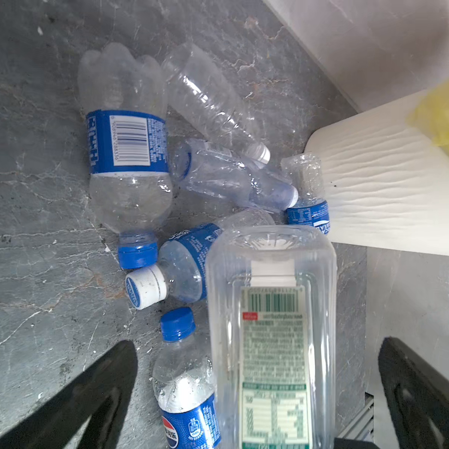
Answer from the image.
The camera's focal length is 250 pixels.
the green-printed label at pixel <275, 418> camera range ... 104 mm
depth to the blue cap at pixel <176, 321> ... 229 mm
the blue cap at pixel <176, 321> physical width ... 29 mm
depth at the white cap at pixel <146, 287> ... 200 mm
